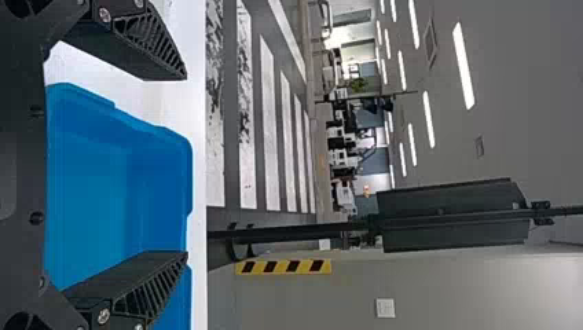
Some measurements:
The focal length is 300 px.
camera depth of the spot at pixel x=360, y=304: 2.19 metres
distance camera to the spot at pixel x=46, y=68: 0.34 metres
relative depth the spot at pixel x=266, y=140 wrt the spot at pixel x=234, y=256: 1.20 metres
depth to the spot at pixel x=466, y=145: 4.03 metres
